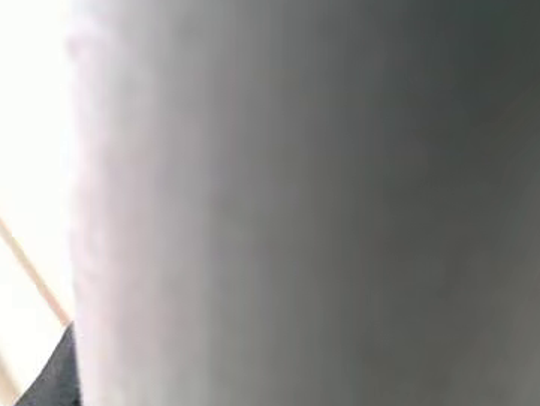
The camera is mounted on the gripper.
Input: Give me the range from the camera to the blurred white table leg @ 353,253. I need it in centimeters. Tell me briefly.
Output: Along the camera's viewing axis, the blurred white table leg @ 353,253 is 4.8 cm out.
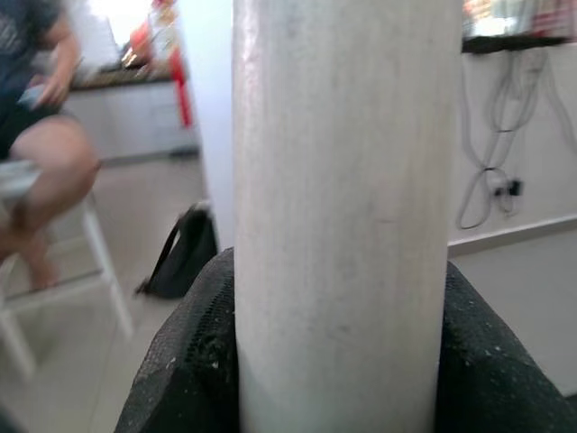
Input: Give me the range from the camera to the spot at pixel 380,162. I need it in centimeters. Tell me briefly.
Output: Along the camera's viewing axis, the spot at pixel 380,162 is 5.4 cm out.
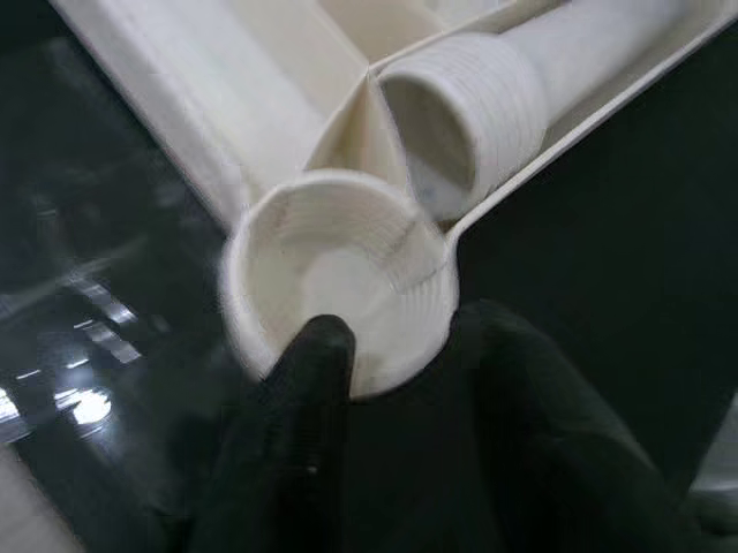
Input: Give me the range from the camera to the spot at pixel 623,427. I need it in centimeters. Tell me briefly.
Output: Along the camera's viewing axis, the spot at pixel 623,427 is 6.4 cm out.
